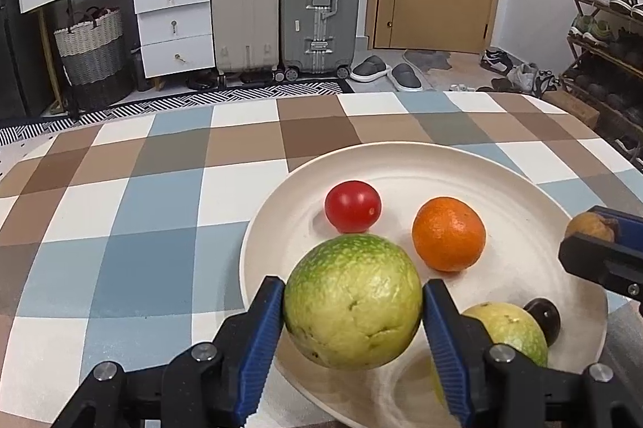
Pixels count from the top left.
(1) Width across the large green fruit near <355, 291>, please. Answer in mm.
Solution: About 45 millimetres across.
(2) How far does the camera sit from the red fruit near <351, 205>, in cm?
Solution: I'd estimate 18.9 centimetres.
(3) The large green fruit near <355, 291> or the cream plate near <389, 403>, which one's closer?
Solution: Going with the large green fruit.
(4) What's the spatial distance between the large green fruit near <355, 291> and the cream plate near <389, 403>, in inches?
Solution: 2.7 inches or so.
